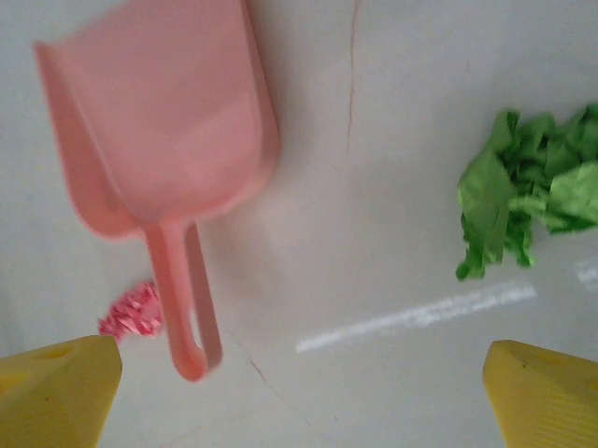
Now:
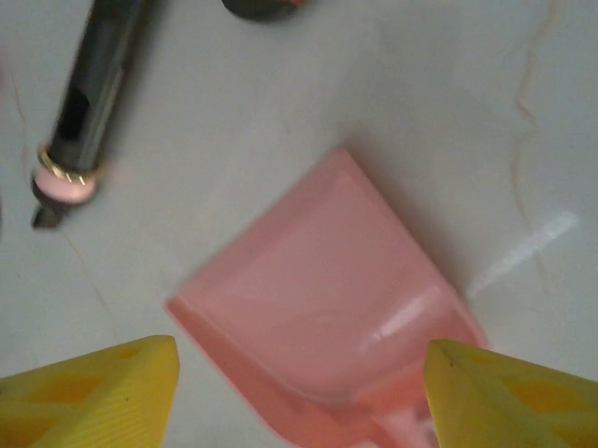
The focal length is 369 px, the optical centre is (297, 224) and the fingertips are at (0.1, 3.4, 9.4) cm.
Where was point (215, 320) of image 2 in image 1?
[77, 88]
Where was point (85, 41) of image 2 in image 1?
out of view
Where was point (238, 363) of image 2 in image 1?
[77, 136]
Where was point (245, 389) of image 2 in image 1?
[69, 158]
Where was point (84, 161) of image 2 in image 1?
out of view
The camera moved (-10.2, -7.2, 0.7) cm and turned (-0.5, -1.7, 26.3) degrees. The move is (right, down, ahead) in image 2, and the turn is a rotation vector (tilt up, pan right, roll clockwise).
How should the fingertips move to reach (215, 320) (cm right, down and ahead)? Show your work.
In image 1: (77, 88)
Lens distortion: small
Corrected for the turn = (77, 88) rotated by (0.5, 1.7, -26.3) degrees = (54, 194)
Disparity in x = 54 - 215 = -161 px
Pixels from centre = 54 - 297 = -243 px
Depth = (focal length * move right - pixels from centre * move ahead) / disparity = (369 * (-10.2) - (-243) * 0.7) / (-161) = (-3763.8 - (-170.1)) / (-161) = -3593.7 / (-161) = 22.3 cm
Right of the camera = (x - centre x) * depth / focal length = (215 - 297) * 22.3 / 369 = -5.0 cm
Down from the camera = (y - centre y) * depth / focal length = (320 - 224) * 22.3 / 369 = 5.8 cm
Offset = (right, down, depth) - fingertips = (-5.0, 5.8, 22.3) - (0.1, 3.4, 9.4) = (-5.1, 2.4, 12.9) cm
If I closed now, would that point be between the fingertips? no
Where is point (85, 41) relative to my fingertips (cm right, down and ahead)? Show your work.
In image 1: out of view, so can't triangulate
Depth by eye: about 14.9 cm
Right of the camera: about -8.7 cm
Down from the camera: about -7.5 cm
Offset = (right, down, depth) - fingertips = (-8.7, -7.5, 14.9) - (0.1, 3.4, 9.4) = (-8.8, -10.9, 5.5) cm
If I closed now, would that point be between the fingertips? no
